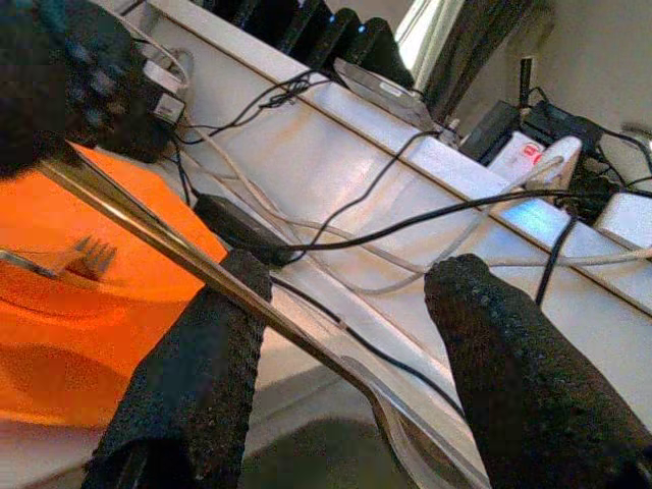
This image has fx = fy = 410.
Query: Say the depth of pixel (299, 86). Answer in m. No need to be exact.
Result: about 0.50 meters
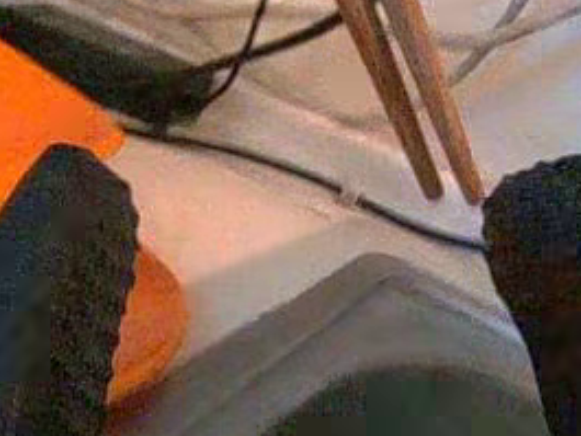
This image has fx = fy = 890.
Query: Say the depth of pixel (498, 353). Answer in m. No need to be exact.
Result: about 0.40 meters
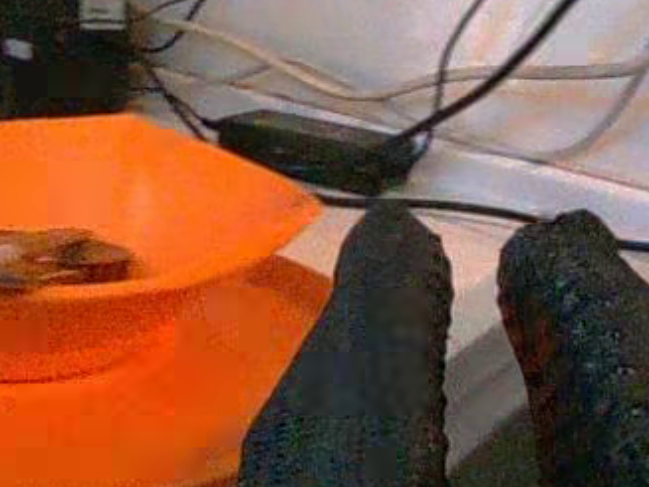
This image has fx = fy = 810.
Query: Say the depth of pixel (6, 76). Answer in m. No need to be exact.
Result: about 0.62 meters
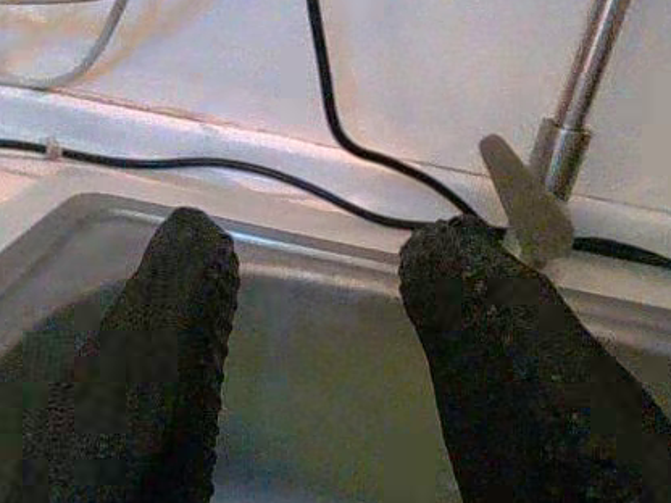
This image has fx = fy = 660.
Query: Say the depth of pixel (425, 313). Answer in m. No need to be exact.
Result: about 0.09 meters
